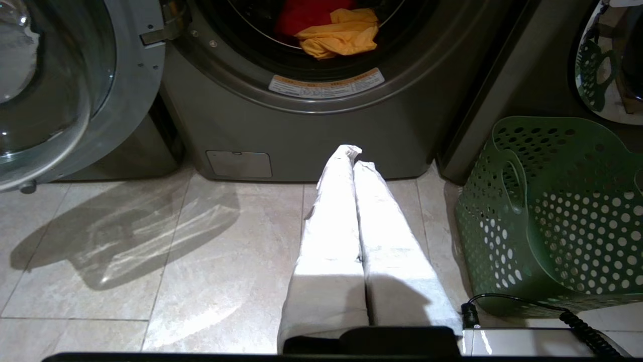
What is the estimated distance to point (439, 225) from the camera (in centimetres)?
90.1

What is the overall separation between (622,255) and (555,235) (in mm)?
166

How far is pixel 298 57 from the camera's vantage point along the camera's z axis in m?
0.71

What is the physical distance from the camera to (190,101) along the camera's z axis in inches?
27.22

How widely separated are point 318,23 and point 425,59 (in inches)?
9.48

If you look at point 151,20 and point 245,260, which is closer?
point 151,20

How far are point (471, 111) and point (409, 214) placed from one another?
0.32 m

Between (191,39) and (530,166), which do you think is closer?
(191,39)

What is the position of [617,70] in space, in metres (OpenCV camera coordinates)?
(0.551, -0.214, 0.600)

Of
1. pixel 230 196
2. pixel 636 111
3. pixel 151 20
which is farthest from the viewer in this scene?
pixel 230 196

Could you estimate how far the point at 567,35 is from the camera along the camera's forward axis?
567 mm

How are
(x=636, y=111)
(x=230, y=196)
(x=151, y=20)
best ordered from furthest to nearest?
(x=230, y=196) → (x=636, y=111) → (x=151, y=20)

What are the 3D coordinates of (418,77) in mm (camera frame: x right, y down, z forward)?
(198, -221, 665)

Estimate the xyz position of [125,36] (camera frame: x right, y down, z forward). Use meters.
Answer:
(-0.291, -0.221, 0.481)

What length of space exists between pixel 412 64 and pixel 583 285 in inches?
24.62

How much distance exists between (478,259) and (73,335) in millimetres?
928

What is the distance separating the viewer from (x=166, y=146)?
86.2 centimetres

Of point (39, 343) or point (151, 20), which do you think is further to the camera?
point (39, 343)

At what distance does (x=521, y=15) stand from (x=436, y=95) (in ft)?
0.65

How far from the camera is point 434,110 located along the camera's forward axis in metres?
0.74

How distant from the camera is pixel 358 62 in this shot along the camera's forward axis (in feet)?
2.25

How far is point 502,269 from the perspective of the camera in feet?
2.10

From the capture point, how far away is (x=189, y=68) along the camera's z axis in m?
0.62
